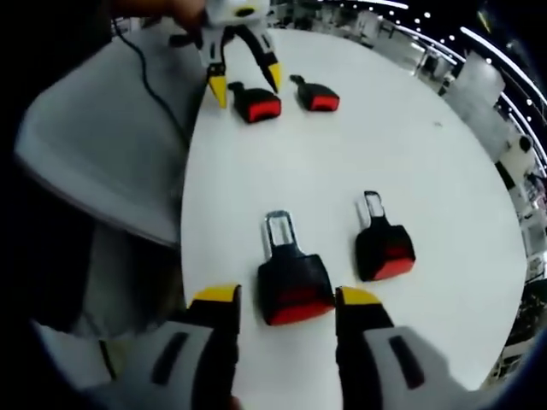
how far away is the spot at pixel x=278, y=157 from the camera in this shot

19 centimeters

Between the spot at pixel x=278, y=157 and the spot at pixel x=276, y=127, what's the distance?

6 centimeters

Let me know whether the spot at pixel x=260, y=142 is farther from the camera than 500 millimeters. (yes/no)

no

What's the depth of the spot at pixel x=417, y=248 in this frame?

16 centimeters

